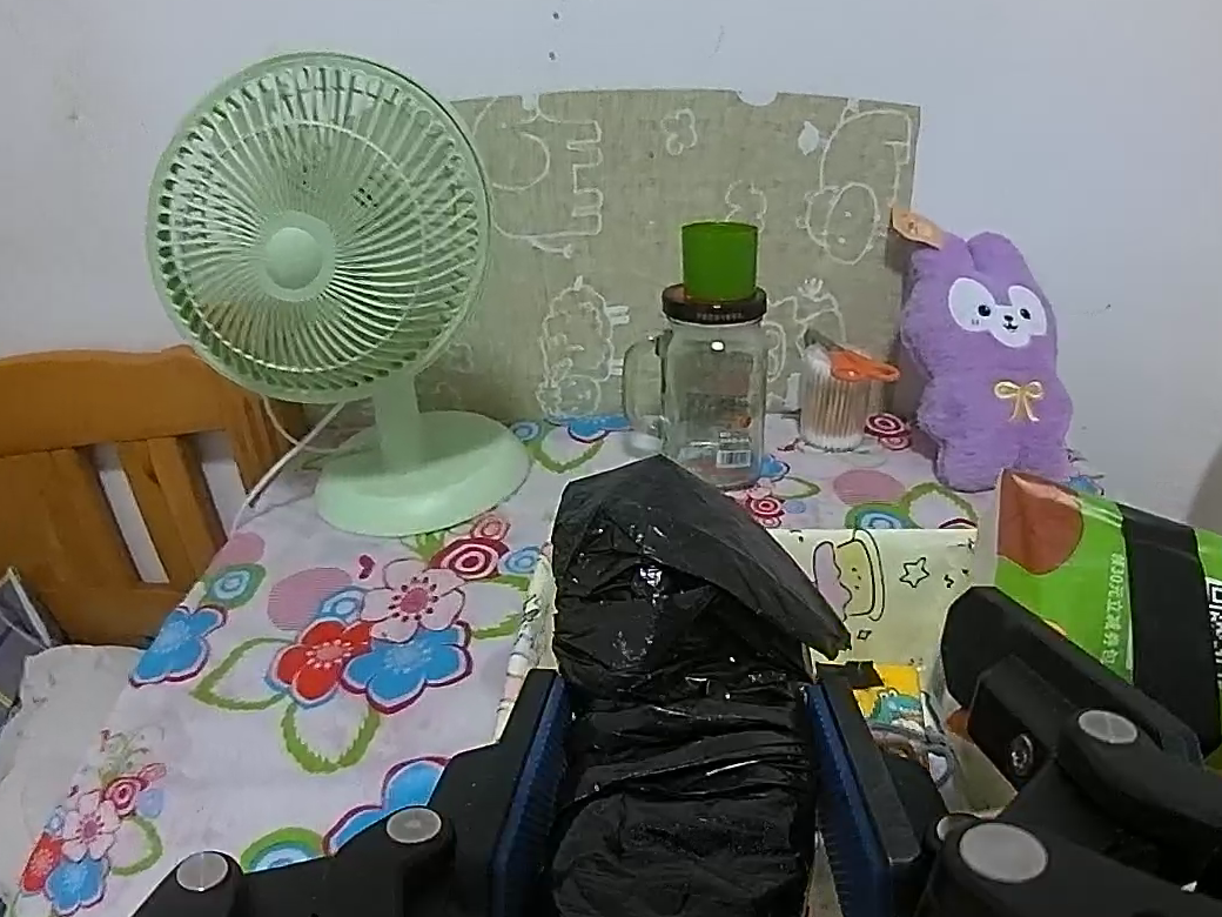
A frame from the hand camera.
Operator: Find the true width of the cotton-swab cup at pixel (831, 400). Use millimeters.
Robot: 67 mm or so.
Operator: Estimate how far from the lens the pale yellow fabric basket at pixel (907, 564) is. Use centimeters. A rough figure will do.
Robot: About 31 cm from the camera.
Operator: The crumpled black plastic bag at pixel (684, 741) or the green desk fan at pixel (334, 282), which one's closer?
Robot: Should be the crumpled black plastic bag.
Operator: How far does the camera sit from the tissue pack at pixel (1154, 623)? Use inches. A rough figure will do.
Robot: Roughly 4 in from the viewpoint.
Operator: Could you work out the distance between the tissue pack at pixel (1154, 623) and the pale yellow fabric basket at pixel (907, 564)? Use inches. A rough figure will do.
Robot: Straight line: 8 in.
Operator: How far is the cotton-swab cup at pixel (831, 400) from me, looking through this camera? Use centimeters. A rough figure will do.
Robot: Its depth is about 57 cm.
